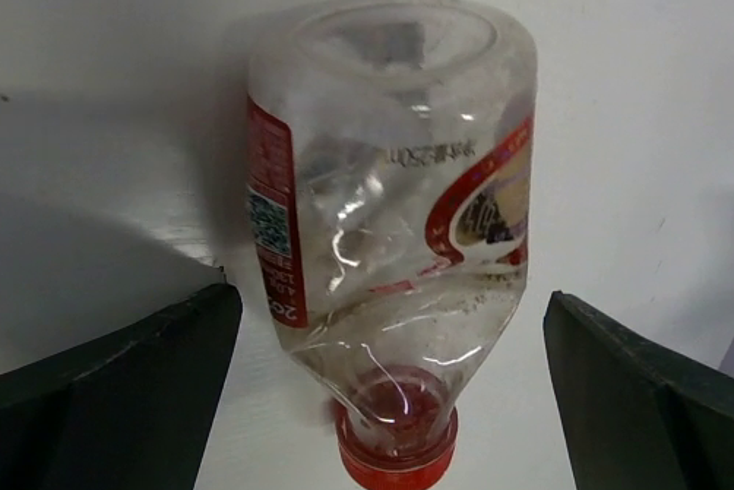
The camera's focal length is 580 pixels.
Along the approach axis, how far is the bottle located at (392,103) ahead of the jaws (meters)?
0.009 m
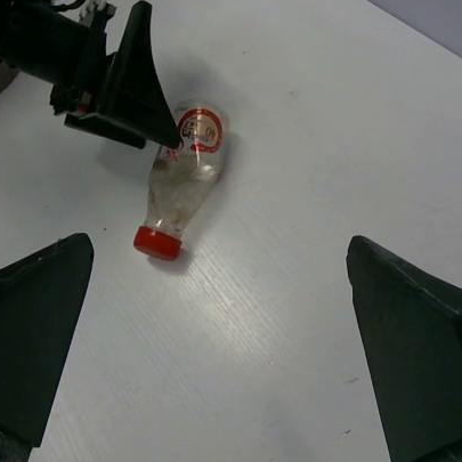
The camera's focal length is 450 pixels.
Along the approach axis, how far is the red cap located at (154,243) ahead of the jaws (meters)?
0.127 m
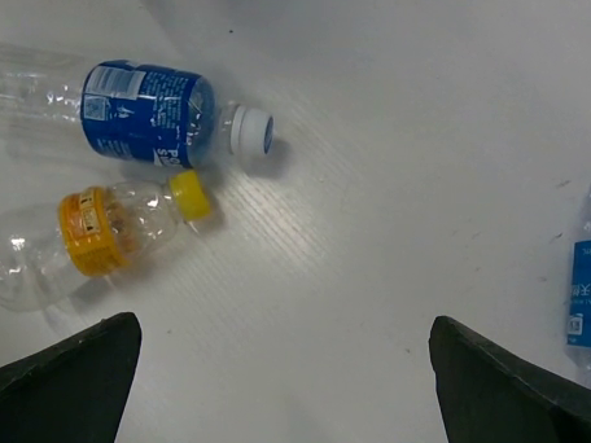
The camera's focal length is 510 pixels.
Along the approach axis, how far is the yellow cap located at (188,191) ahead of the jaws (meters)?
0.163 m
